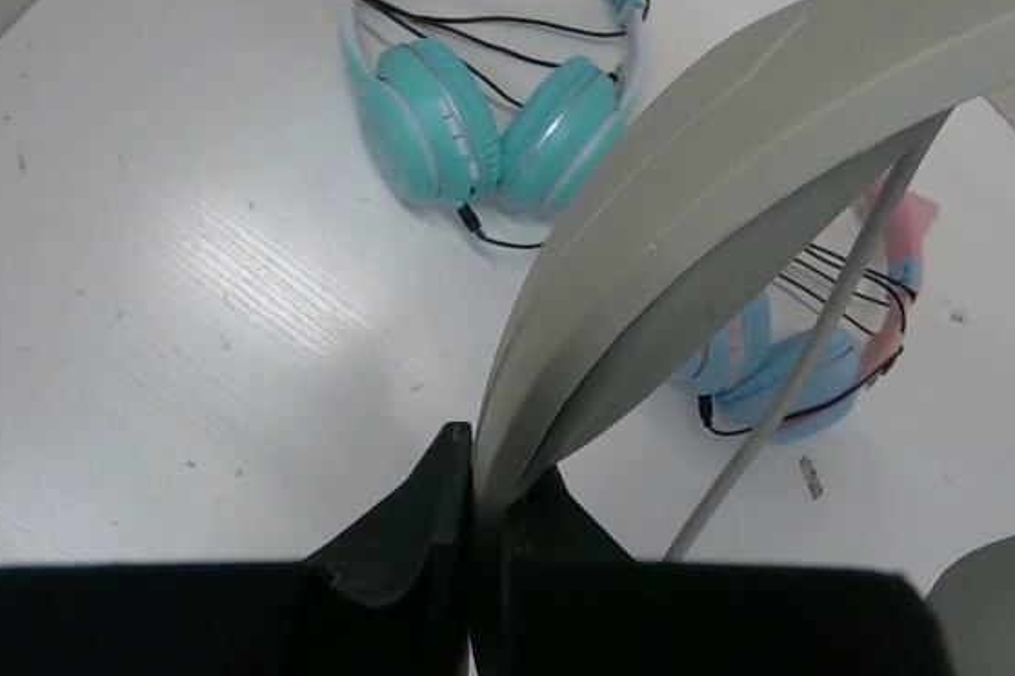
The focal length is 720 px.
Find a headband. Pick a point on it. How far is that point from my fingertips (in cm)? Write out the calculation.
Where the fingertips would meet: pixel (496, 444), depth ≈ 14.9 cm
Headband: pixel (763, 140), depth ≈ 7.3 cm
Ahead = object depth − fingertip depth = 7.3 − 14.9 = -7.6 cm
Right of the fingertips ≈ 3.1 cm
Down from the fingertips ≈ -4.0 cm
Total distance = √(ahead² + right² + down²) = √((-7.6)² + 3.1² + (-4.0)²) = 9.1 cm
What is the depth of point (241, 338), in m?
0.40
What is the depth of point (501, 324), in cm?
43.9
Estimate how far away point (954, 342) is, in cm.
51.9
